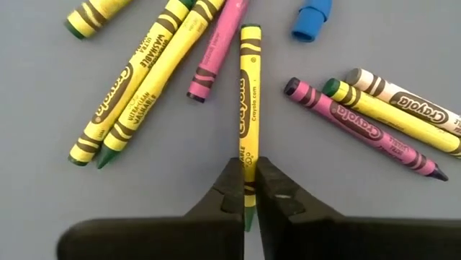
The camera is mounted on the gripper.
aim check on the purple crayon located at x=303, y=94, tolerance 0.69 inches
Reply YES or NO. NO
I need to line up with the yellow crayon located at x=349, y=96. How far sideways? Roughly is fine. Centering the tool tip on the yellow crayon located at x=349, y=96 calls for a sideways translation of 0.04 metres to the right.
